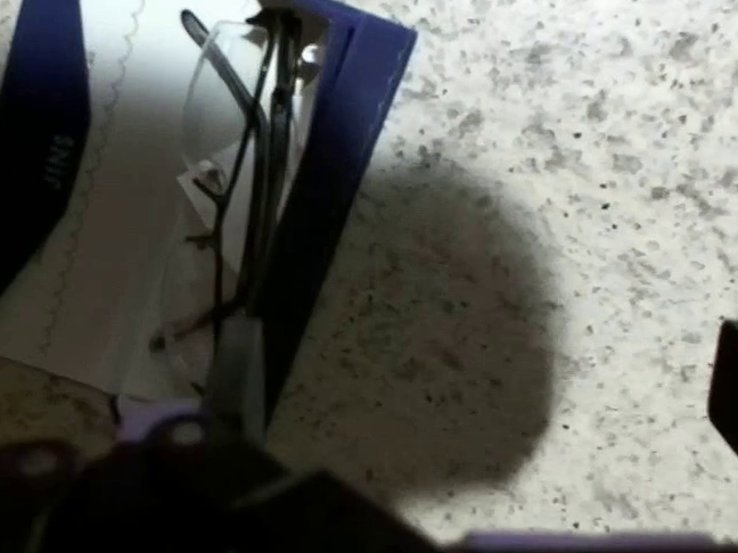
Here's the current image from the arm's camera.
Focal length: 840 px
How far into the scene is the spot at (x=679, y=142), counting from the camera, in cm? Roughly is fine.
About 28 cm from the camera.

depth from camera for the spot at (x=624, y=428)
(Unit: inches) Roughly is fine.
That's 13 in.

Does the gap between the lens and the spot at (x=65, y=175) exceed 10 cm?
yes

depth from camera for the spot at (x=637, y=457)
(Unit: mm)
322 mm or so.

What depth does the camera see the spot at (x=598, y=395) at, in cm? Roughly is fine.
31 cm, roughly.

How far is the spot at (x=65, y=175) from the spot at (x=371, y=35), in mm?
That's roughly 117 mm.

